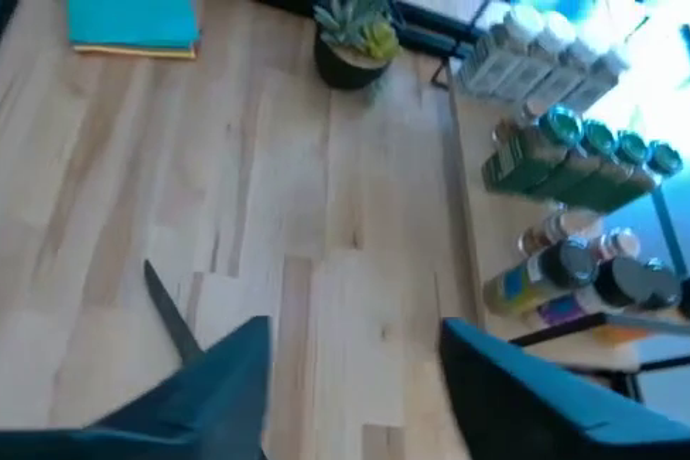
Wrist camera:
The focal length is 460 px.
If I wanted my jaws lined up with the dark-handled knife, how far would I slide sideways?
Left: 0.124 meters.
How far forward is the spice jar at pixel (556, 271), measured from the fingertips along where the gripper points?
0.261 meters.
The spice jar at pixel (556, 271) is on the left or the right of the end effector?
Right.
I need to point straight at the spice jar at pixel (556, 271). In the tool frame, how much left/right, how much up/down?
Right: 0.194 meters, down: 0.092 meters.
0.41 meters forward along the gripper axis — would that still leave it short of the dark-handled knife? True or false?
False.
